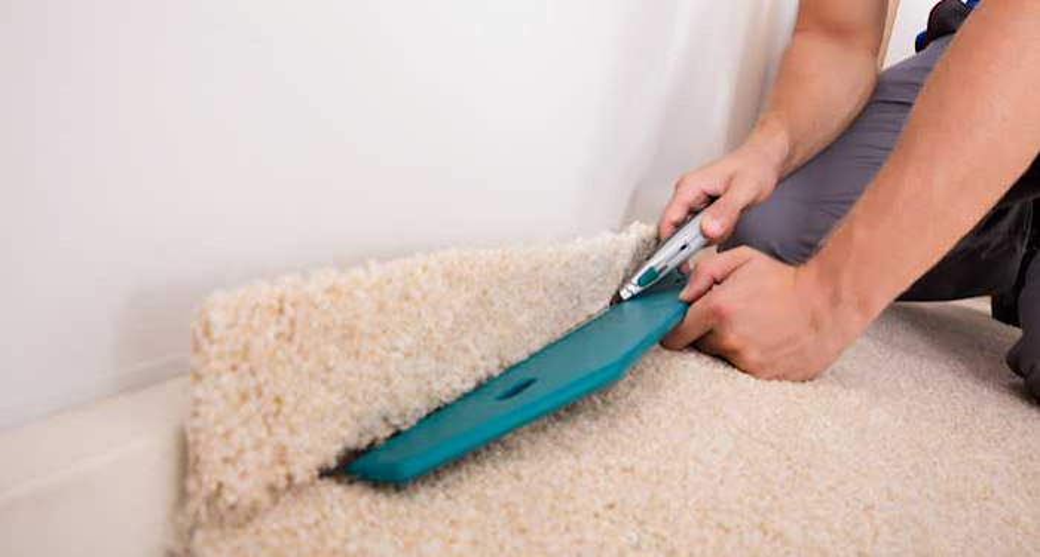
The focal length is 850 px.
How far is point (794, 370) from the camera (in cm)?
67.0
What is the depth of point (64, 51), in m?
0.421
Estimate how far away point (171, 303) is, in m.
0.486
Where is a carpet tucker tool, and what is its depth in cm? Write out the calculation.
Pixel: (546, 372)
Edges: (364, 479), (703, 244)
Size in the image = sqrt((703 - 364)^2 + (479 - 244)^2) = 412 px
Real size ≈ 26.0 cm
Distance from the camera = focal length * real size / size in the image = 850 * 26.0 / 412 = 53.6 cm
